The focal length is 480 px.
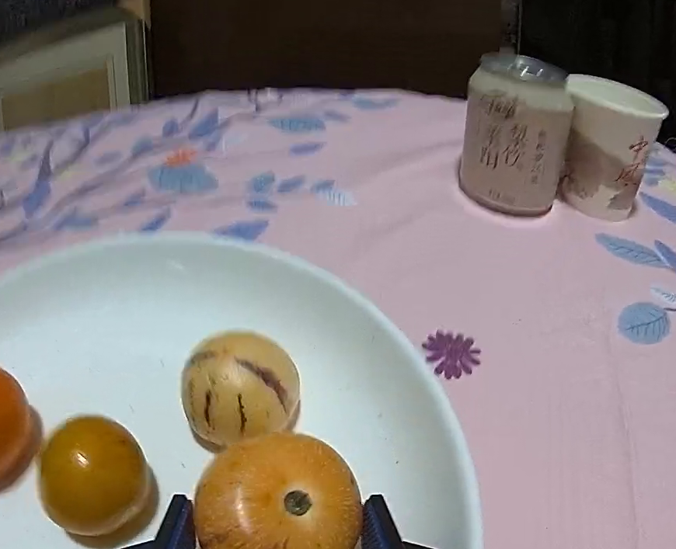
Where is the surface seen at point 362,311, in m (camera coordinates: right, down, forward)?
(0.009, 0.013, 0.172)

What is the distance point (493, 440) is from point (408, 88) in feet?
3.493

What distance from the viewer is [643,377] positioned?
188 mm

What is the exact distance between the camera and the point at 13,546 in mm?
121

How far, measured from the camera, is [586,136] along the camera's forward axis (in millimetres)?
265

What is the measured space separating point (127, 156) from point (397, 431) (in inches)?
13.11

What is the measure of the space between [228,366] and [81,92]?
4.146ft

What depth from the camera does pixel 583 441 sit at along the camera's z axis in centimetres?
16.5

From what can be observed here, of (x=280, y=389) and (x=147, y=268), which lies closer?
(x=280, y=389)

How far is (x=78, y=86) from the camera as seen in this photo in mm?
1086

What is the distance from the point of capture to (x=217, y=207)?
0.294 metres

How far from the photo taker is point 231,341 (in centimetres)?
15.3

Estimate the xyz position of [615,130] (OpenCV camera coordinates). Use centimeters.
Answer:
(16.9, -9.8, 25.0)

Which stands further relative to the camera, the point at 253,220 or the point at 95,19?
the point at 95,19

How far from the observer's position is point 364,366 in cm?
16.4

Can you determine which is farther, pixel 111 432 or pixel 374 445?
pixel 374 445

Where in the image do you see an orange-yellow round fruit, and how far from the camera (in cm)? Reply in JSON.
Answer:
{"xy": [278, 511], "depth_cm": 10.5}

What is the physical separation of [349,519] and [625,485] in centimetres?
11.8
